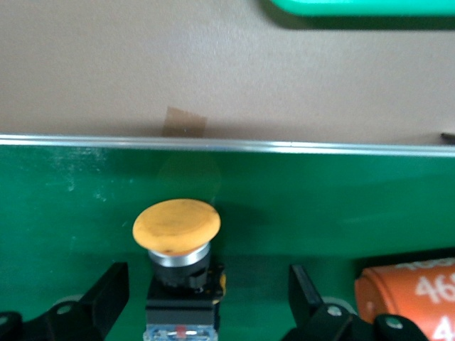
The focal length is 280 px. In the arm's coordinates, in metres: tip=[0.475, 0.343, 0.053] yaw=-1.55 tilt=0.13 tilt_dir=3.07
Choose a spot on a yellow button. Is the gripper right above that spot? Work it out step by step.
Yellow button: at (176, 229)
Where the gripper would land: (211, 271)
Error right in the picture: about -0.014 m
Error up in the picture: about 0.039 m
Picture right, in the arm's axes = (cos(yaw), sin(yaw)) = (cos(-1.55), sin(-1.55)) = (0.021, -1.000)
Picture up, in the arm's axes = (-sin(yaw), cos(yaw)) = (1.000, 0.021)
Move = error right * picture right + error up * picture up = -0.014 * (0.021, -1.000) + 0.039 * (1.000, 0.021) = (0.039, 0.015) m
New position = tip + move = (0.475, 0.343) + (0.039, 0.015) = (0.514, 0.358) m
Length of the move = sqrt(0.039^2 + 0.015^2) = 0.042 m
Lined up (within 0.02 m)? 0.042 >= 0.02, so no
